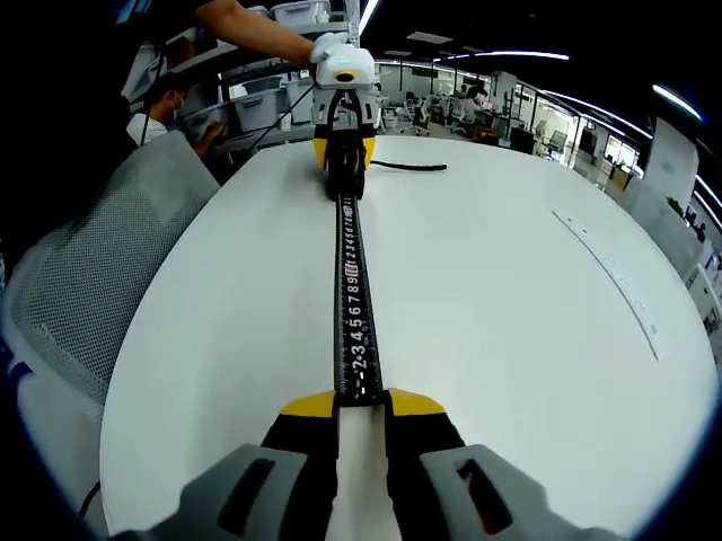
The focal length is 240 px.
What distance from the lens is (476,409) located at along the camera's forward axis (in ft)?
0.38

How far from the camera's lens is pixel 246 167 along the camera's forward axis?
43.9 cm

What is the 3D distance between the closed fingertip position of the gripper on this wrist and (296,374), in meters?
0.05

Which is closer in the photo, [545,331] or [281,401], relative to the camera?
[281,401]

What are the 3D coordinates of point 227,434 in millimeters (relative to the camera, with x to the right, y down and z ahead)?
(-83, 94, 102)

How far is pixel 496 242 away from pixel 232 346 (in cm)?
26.7

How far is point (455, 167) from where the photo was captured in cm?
40.3

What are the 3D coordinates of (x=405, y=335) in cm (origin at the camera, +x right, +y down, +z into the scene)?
(2.7, 3.9, 15.6)

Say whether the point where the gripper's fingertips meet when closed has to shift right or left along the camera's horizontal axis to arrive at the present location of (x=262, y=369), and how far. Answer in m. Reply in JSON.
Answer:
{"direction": "left", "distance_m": 0.071}

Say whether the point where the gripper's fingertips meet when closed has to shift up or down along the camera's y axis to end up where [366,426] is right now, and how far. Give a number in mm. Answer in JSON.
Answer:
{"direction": "down", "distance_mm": 20}

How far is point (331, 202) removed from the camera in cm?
28.8

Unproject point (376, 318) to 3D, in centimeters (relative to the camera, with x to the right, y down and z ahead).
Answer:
(0.7, 2.8, 16.6)

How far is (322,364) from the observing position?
14.1cm

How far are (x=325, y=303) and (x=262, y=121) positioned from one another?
1.36m

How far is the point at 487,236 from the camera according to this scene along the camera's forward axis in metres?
0.24

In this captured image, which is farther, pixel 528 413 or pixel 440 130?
pixel 440 130

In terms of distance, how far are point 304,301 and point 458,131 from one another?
5.25 metres

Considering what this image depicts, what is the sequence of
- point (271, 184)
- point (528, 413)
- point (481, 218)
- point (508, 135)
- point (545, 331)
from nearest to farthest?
point (528, 413) → point (545, 331) → point (481, 218) → point (271, 184) → point (508, 135)

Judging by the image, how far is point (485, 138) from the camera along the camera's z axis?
11.097ft

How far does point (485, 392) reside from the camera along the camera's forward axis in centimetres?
12.3

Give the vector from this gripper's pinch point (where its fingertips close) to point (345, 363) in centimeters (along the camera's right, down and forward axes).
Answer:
(-1.5, -1.3, 0.6)

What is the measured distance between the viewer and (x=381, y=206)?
279 millimetres

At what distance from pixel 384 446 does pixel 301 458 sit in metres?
0.07

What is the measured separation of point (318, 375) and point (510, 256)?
21.3 centimetres

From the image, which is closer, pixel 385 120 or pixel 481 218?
pixel 481 218

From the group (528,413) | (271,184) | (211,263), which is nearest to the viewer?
(528,413)

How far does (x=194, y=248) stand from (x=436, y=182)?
0.35 m
